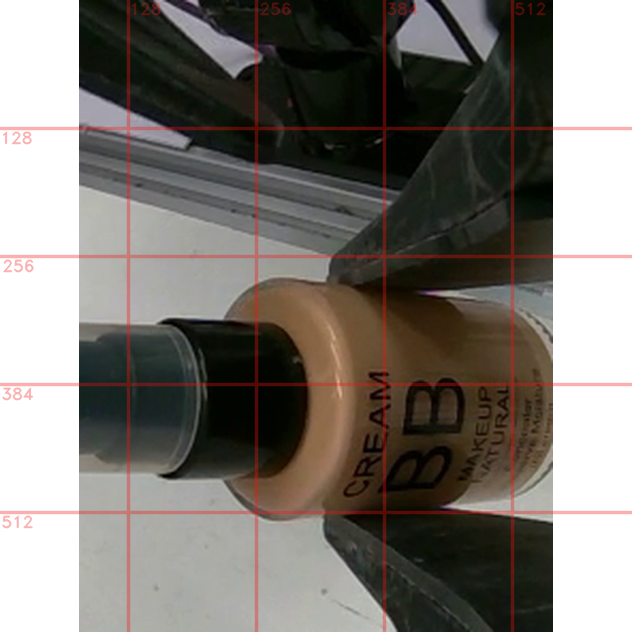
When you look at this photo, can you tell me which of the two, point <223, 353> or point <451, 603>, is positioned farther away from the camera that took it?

Point <223, 353> sits farther back.

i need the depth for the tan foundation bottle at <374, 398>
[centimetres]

11.7 cm.

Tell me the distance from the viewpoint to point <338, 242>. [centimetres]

Around 44.3 cm.

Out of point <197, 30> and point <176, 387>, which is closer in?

Going with point <176, 387>.

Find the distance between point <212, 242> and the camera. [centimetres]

That's 46.7 cm.

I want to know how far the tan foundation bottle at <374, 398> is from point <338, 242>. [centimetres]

Just about 33.0 cm.

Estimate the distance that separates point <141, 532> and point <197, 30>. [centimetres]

Straight line: 38.6 cm.

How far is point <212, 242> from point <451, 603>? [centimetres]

They're about 39.1 cm apart.

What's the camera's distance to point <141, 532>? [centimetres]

Maybe 36.3 cm.

